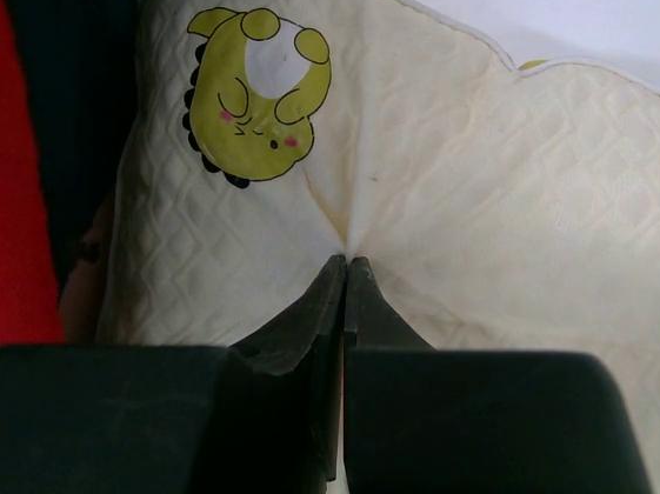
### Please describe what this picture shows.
A dark two-fingered gripper is pinching a cream-colored quilted cloth decorated with a yellow-green cartoon dinosaur, with a red surface visible on the left.

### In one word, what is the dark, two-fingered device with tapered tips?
Gripper

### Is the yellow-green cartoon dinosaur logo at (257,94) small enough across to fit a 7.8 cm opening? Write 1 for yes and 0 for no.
1

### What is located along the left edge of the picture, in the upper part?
It is a bright red surface that appears to be fabric.

